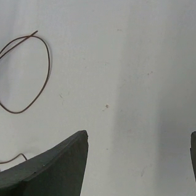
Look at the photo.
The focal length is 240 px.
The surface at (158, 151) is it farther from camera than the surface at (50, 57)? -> No
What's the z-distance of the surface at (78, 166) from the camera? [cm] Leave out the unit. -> 12.9
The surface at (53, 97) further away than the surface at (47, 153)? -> Yes
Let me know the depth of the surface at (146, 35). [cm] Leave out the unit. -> 25.0
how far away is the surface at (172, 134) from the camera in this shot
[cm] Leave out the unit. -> 21.8
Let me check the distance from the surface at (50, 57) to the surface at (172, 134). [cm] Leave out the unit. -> 18.9
